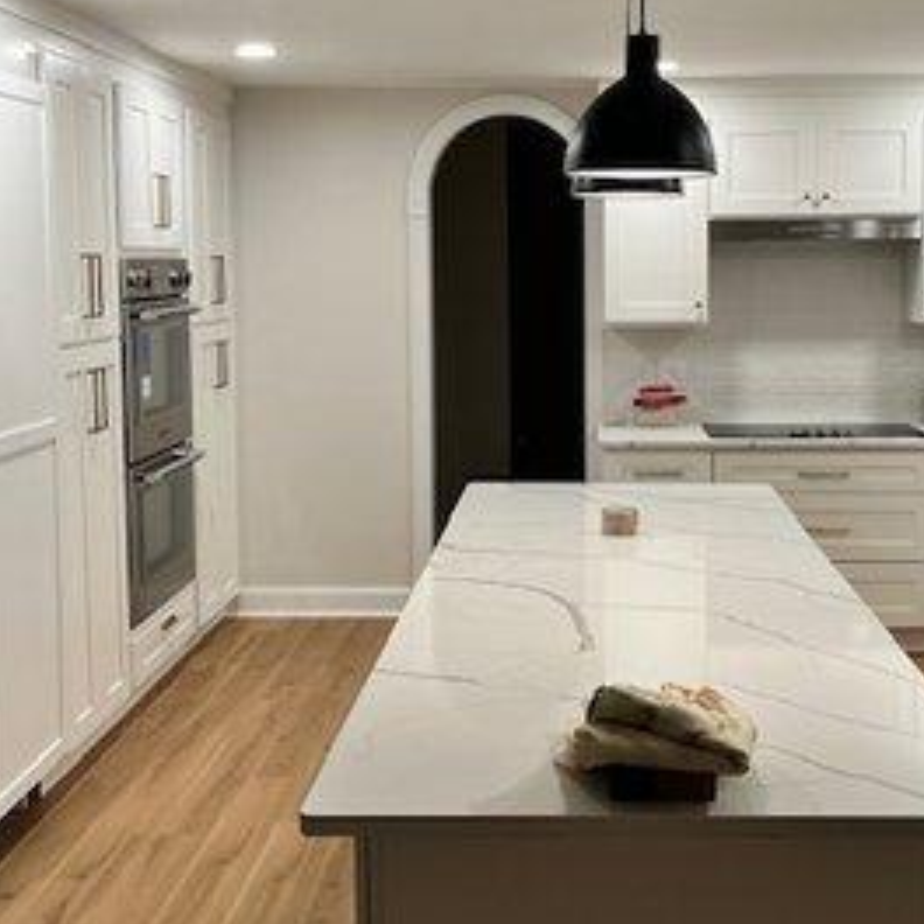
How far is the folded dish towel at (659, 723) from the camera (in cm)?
203.5
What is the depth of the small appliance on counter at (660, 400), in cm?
646.5
